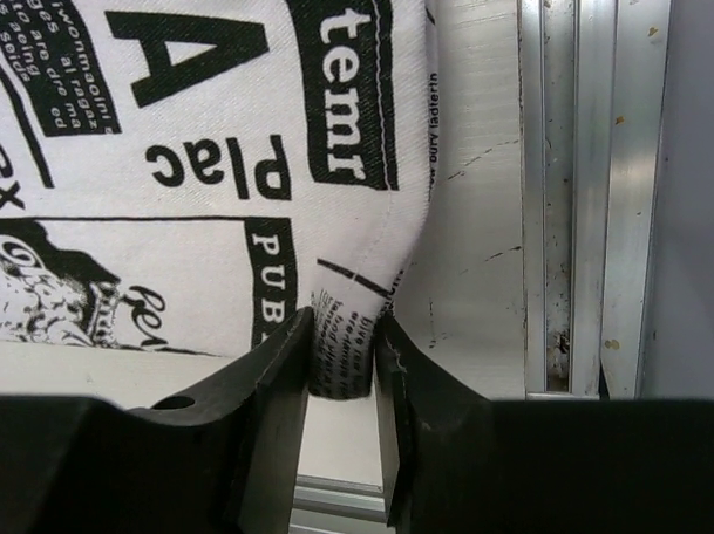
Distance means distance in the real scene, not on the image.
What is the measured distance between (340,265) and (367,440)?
9.7cm

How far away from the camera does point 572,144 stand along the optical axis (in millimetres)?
149

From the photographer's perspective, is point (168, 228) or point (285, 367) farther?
point (168, 228)

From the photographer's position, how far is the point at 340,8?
0.120 m

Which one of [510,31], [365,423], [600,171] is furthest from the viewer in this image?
[365,423]

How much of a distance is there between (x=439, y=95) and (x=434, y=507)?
0.109 meters

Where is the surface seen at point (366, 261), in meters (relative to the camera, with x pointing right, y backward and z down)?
(0.003, -0.140, -0.002)

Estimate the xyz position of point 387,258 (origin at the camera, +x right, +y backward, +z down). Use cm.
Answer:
(0.9, -13.7, -0.3)

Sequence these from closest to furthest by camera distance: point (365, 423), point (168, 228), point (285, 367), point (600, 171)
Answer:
point (285, 367), point (600, 171), point (168, 228), point (365, 423)

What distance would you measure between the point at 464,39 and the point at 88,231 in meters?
0.158

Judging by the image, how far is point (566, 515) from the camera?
3.0 centimetres

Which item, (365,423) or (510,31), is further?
(365,423)

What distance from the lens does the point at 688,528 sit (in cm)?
2.9

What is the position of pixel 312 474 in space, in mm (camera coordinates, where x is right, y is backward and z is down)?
(-22, -225, 103)

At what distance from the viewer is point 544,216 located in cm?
15.6

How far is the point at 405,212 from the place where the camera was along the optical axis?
135mm

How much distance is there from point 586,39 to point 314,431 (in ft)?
0.605

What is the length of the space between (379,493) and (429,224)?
5.92 inches

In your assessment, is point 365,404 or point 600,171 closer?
point 600,171

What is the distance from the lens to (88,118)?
0.161 metres

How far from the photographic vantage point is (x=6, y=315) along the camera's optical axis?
225mm

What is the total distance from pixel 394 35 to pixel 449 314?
0.298ft

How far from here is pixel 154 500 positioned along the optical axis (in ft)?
0.138
